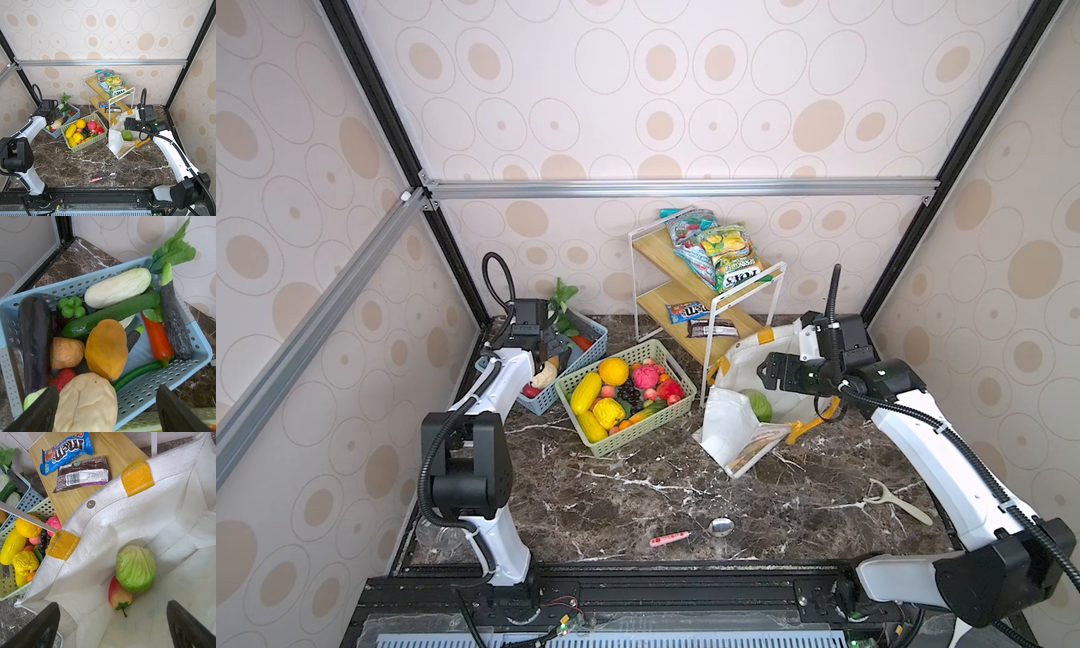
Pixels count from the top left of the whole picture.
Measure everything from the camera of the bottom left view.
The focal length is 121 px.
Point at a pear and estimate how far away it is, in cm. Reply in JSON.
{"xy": [118, 594], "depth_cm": 27.7}
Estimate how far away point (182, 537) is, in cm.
31.2
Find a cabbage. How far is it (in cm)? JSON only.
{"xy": [135, 569], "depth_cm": 24.0}
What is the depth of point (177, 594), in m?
0.234
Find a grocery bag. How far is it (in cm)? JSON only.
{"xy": [109, 516], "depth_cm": 20.3}
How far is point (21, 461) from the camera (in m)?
0.540
